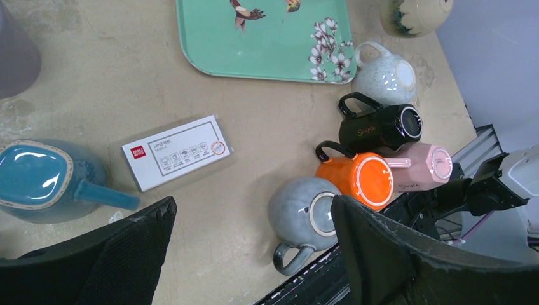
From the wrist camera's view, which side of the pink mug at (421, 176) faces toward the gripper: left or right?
Left
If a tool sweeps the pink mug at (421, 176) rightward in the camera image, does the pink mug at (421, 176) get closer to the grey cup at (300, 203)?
No
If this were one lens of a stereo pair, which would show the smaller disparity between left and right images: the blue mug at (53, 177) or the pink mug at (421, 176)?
The pink mug
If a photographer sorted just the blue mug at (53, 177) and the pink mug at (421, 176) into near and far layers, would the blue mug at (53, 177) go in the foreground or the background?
The foreground
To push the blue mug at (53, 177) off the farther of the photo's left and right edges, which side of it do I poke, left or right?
Left
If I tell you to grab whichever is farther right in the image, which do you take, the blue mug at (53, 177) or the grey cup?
The grey cup
